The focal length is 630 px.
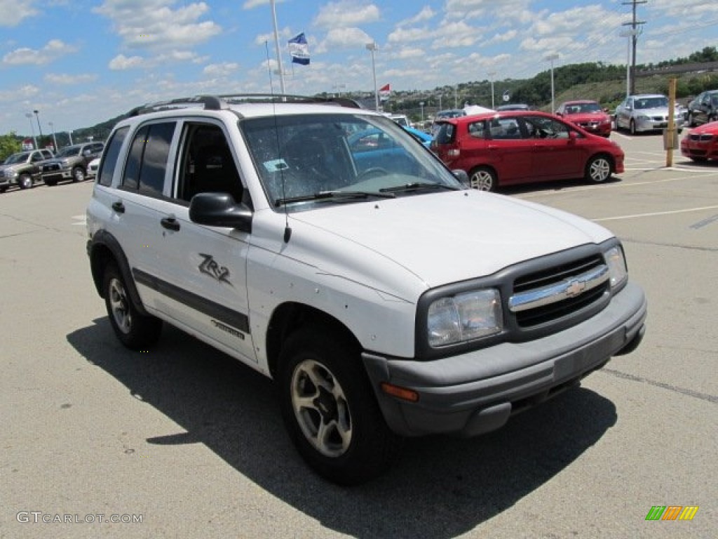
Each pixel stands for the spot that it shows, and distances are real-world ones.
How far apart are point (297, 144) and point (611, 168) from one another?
38.1 ft

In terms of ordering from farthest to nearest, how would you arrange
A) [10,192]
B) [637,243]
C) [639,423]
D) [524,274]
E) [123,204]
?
1. [10,192]
2. [637,243]
3. [123,204]
4. [639,423]
5. [524,274]

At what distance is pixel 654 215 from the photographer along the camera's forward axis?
9656 mm

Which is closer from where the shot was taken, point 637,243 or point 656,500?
point 656,500

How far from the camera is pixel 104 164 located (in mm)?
5504

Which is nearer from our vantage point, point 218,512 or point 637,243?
point 218,512

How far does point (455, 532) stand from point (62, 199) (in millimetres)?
22612

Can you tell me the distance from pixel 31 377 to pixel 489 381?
13.1 ft

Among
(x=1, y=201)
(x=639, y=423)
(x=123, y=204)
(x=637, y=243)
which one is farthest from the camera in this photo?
(x=1, y=201)

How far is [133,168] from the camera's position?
4918 millimetres

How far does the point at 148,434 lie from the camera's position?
390cm

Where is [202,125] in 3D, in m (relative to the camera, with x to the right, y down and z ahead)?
(-1.02, -0.94, 4.08)

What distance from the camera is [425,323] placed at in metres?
2.62

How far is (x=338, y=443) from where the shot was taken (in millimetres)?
3232

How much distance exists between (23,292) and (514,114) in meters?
9.89

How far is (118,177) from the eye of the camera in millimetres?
5117

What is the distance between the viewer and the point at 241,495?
319 cm

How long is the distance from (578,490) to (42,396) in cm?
374

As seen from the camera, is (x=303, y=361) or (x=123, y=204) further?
(x=123, y=204)

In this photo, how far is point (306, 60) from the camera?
2000 centimetres

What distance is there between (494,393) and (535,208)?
4.91 ft

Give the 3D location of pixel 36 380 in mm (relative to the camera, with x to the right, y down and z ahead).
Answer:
(-2539, 874, 4930)

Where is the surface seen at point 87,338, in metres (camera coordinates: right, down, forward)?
(-2.55, 0.65, 5.89)
